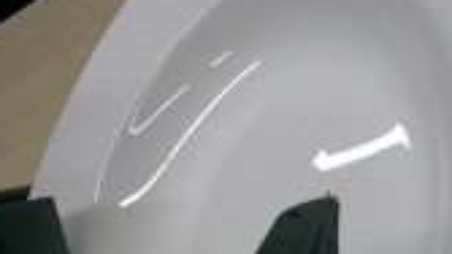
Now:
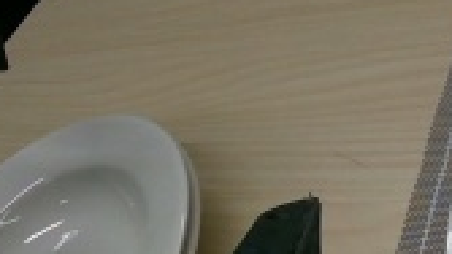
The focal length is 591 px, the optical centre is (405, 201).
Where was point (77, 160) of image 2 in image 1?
out of view
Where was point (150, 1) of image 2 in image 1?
out of view
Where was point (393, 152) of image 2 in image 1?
hidden
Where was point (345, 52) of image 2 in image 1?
hidden
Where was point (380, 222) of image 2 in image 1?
hidden
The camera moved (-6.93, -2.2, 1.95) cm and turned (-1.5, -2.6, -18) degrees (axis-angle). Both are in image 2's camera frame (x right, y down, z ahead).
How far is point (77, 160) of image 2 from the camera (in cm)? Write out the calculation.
Same point in image 1: out of view, so can't triangulate
Depth ≈ 33.3 cm
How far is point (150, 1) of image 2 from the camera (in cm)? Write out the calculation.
Same point in image 1: out of view, so can't triangulate
Depth ≈ 50.0 cm
